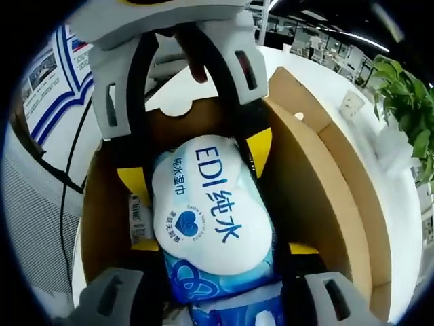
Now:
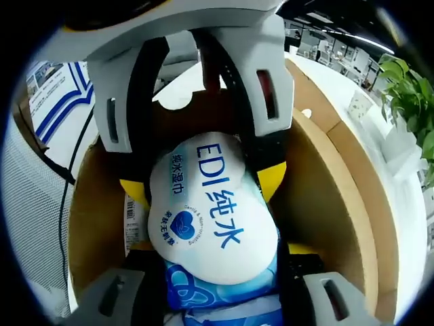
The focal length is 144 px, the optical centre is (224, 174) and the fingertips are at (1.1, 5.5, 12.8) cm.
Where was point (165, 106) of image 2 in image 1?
[166, 113]
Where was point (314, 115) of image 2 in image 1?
[306, 118]
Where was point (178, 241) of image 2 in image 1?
[183, 238]
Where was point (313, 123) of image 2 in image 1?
[305, 124]
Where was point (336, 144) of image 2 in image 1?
[327, 144]
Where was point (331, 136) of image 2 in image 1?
[322, 136]
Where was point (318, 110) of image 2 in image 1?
[310, 113]
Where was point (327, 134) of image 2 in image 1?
[318, 135]
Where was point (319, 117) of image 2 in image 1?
[310, 120]
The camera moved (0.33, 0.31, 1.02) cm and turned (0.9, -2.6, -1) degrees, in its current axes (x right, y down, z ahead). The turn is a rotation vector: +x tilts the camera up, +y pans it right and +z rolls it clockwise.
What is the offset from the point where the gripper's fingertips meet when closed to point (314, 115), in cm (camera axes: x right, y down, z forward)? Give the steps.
In image 1: (306, 118)
Lens distortion: too large to triangulate
Depth ~ 15.2 cm
Right of the camera ~ 12.0 cm
Down from the camera ~ -7.9 cm
From the fingertips = (right, down, depth) - fingertips = (12.0, -7.9, 15.2) - (1.1, 5.5, 12.8) = (10.9, -13.4, 2.4) cm
Would the fingertips close on that exact spot? no
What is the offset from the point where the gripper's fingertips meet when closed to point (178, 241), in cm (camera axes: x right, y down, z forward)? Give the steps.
In image 1: (183, 238)
Lens distortion: large, but it has little effect on this depth
Without the rotation = (183, 238) rotated by (-0.9, 2.6, 1) degrees = (189, 239)
Shift in x = 189 - 178 = 11 px
Pixels from centre = 189 - 224 = -35 px
Depth = (focal length * move right - pixels from centre * move ahead) / shift = (144 * 0.33 - (-35) * 1.02) / 11 = (47.52 - (-35.7)) / 11 = 83.22 / 11 = 7.6 cm
Right of the camera ~ -2.7 cm
Down from the camera ~ 3.9 cm
From the fingertips = (right, down, depth) - fingertips = (-2.7, 3.9, 7.6) - (1.1, 5.5, 12.8) = (-3.8, -1.6, -5.2) cm
Would the fingertips close on that exact spot? no
